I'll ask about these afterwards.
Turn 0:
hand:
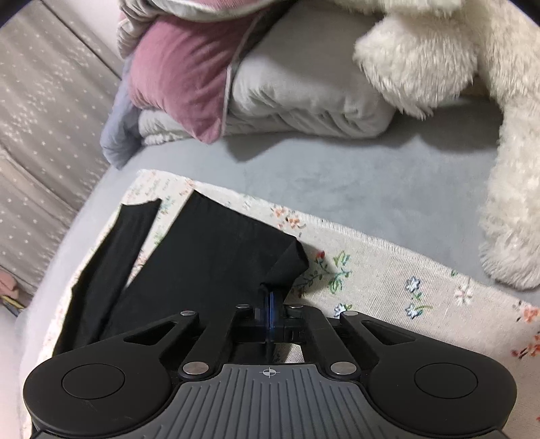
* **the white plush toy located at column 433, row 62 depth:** 0.094 m
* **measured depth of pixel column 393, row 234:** 0.144 m
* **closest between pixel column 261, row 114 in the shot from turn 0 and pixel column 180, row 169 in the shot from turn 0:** Pixel column 261, row 114 in the shot from turn 0
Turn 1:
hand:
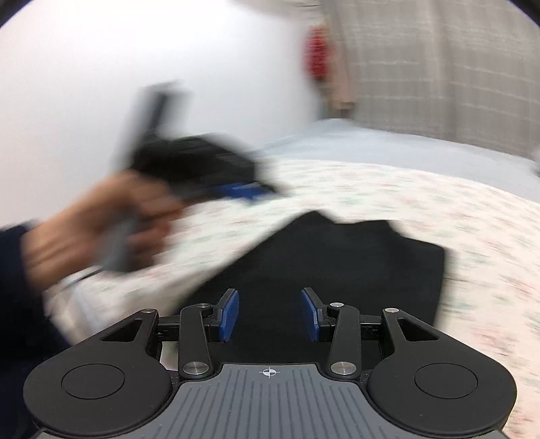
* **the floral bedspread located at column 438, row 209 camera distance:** 0.450 m
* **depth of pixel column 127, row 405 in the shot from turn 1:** 0.039 m
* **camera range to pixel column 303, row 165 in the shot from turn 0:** 0.225 m
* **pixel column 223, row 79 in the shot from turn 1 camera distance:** 1.496 m
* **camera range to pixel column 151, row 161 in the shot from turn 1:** 0.193 m
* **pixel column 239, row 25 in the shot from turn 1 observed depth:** 1.418 m
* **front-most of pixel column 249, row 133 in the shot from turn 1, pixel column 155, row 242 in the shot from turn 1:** Pixel column 155, row 242 in the shot from turn 1
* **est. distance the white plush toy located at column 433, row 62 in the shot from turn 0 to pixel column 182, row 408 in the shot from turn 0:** 0.178 m
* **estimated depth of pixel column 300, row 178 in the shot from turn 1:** 0.698 m
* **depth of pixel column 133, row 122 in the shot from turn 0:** 0.639 m
